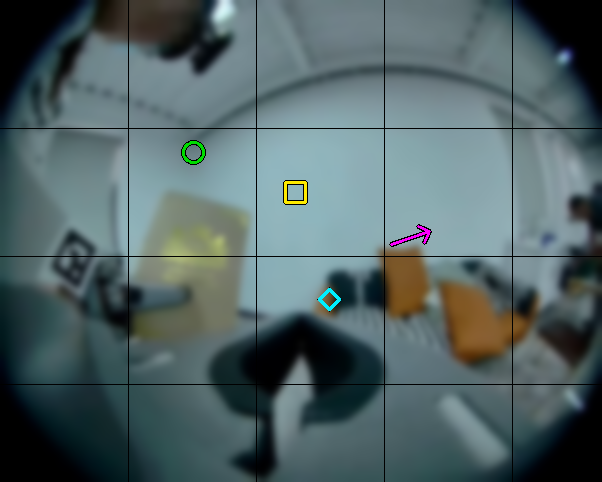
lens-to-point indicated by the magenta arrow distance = 0.96 m
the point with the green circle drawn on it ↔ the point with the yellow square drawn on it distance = 1.88 m
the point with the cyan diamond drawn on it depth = 1.03 m
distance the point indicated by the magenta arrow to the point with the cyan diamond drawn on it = 1.01 m
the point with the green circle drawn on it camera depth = 1.65 m
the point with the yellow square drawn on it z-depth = 1.29 m
